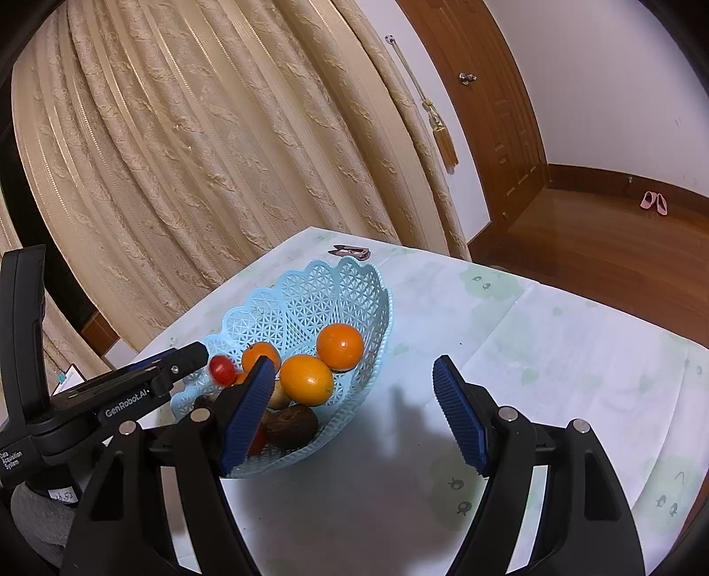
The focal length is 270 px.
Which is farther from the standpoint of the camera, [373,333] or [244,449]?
[373,333]

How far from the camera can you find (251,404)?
0.085 m

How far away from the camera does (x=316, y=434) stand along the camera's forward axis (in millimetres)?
166

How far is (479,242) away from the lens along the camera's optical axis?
1370mm

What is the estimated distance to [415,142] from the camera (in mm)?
805

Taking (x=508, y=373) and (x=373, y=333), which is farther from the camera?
(x=373, y=333)

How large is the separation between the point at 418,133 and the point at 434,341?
83.2 cm

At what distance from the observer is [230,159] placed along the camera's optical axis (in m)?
0.669

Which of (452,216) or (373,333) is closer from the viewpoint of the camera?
(373,333)

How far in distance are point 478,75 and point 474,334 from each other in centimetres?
168.1

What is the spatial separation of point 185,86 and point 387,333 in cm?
84.6

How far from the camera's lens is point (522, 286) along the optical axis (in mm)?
194

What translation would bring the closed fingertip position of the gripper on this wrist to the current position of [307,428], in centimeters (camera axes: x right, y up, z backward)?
(-3.0, -5.3, -3.0)

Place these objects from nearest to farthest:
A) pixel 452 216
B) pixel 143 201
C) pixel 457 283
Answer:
pixel 457 283 < pixel 143 201 < pixel 452 216

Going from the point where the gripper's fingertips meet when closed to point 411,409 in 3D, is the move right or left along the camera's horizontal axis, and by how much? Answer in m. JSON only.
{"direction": "right", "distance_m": 0.038}

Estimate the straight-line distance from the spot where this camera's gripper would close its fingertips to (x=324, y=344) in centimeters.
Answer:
7.6

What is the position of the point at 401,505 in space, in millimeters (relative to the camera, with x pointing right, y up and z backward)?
(27, -117, -112)

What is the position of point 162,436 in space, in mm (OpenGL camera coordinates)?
(-60, -47, -62)

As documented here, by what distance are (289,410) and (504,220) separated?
170.4 cm

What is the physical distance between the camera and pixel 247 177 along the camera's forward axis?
2.360 ft

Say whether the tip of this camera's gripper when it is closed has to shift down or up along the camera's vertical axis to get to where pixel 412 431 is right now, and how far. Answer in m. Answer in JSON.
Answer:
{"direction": "down", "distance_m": 0.051}

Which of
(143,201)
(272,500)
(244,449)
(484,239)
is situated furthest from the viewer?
(484,239)

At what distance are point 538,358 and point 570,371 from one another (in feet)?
0.083

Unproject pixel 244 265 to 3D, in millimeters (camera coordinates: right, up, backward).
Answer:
(-336, 78, -810)

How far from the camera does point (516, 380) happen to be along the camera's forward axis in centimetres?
13.9

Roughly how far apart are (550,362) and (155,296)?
81.8 cm

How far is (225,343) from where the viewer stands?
0.885ft
